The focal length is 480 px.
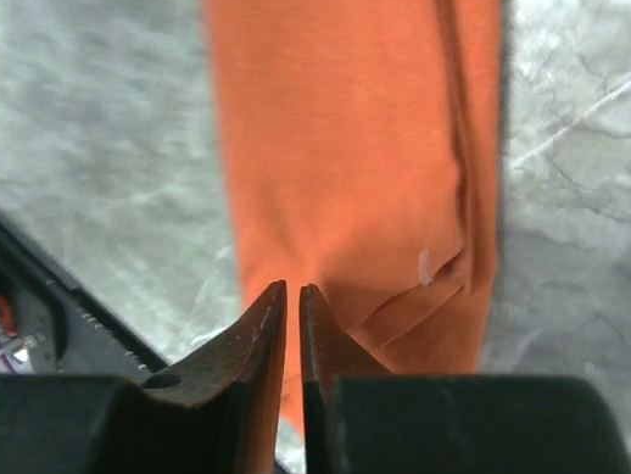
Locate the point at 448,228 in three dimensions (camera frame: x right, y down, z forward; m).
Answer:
(0.033, -0.002, 0.118)

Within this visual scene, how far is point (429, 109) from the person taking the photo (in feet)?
0.366

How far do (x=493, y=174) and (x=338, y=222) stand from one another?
0.049 metres

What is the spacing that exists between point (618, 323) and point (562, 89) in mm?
59

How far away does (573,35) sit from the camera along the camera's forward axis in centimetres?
10.0

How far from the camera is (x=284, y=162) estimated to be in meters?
0.148

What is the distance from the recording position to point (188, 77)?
0.552 feet

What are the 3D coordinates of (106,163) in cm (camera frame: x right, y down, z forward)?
(-9.7, -3.4, 21.9)

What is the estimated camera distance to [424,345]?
143mm

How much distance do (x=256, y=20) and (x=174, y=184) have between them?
0.086m

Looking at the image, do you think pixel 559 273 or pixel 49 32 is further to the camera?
pixel 49 32

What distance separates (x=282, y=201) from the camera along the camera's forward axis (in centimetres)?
15.5

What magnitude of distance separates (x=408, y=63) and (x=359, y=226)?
1.88 inches

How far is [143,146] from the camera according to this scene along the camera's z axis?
19.9cm

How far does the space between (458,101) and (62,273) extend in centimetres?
28.2

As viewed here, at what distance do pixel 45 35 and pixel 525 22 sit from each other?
0.654 feet

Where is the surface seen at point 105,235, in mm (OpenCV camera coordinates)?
(-109, -1, 247)

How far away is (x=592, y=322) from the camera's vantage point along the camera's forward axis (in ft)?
0.399

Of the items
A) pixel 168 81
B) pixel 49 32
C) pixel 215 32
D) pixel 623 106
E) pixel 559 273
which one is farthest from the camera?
pixel 49 32

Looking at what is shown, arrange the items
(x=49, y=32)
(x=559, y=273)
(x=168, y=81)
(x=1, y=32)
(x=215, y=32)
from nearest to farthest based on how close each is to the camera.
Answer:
1. (x=559, y=273)
2. (x=215, y=32)
3. (x=168, y=81)
4. (x=49, y=32)
5. (x=1, y=32)

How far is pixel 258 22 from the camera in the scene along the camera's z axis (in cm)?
13.2

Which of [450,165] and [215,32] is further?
[215,32]

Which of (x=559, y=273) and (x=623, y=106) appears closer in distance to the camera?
(x=623, y=106)
